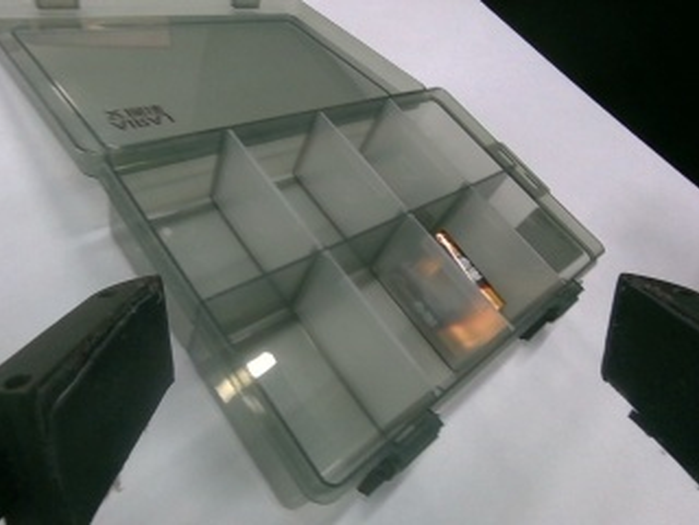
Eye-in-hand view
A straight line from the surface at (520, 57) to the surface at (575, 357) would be 0.336 m long.
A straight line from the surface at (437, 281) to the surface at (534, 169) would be 0.195 m long.
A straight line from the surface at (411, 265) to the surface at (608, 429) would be 0.129 m long.
